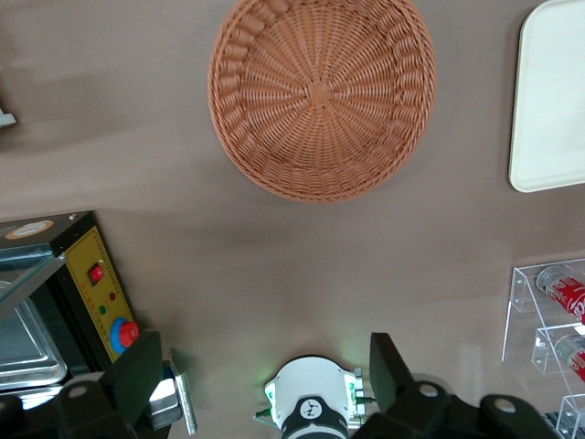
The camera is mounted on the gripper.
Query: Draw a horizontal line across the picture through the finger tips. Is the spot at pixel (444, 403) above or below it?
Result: below
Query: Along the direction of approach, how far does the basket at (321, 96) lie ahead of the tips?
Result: 367 mm
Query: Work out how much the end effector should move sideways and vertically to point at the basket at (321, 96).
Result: right by 51 mm, up by 173 mm
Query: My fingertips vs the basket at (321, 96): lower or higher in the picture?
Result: lower
